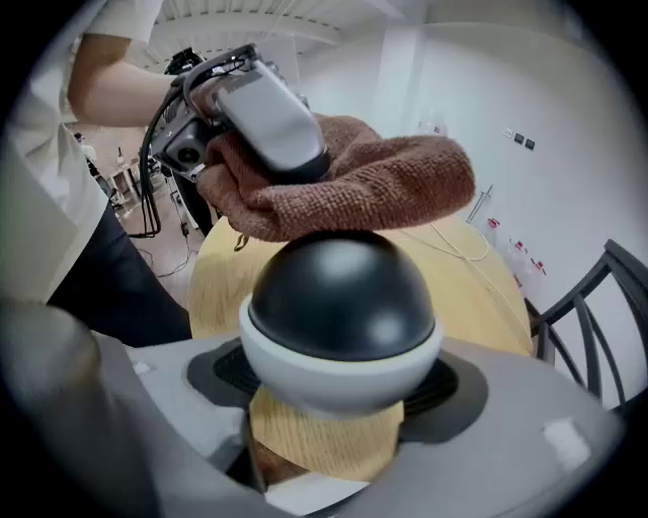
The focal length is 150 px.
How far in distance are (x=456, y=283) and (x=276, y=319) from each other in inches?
8.76

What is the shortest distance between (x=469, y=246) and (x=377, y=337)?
1.021ft

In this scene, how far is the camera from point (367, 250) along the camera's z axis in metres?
0.061

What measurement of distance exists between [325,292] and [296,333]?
20mm

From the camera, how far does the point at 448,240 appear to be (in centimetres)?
23.7

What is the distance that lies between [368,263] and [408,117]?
226.2cm

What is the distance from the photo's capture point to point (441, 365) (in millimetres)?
52

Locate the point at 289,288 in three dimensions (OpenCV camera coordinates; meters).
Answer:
(-0.015, 0.015, 0.058)

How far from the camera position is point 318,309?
0.175 ft

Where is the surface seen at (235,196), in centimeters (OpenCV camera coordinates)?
(-4.9, -2.8, 7.1)

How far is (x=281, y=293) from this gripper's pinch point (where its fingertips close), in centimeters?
6.1

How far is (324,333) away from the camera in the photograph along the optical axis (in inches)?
2.03

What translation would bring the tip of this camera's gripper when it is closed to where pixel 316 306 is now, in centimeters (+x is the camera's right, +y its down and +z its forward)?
(0.2, -3.3, -5.3)

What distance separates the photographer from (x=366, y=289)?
2.17 inches

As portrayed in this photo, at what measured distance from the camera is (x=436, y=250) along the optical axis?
0.214m

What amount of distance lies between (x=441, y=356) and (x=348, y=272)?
0.063m

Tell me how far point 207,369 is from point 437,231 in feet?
1.125

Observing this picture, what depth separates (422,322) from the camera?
5.8 centimetres

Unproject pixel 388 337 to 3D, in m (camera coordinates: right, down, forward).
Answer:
(0.022, 0.033, 0.051)

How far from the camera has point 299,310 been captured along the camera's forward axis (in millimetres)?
55
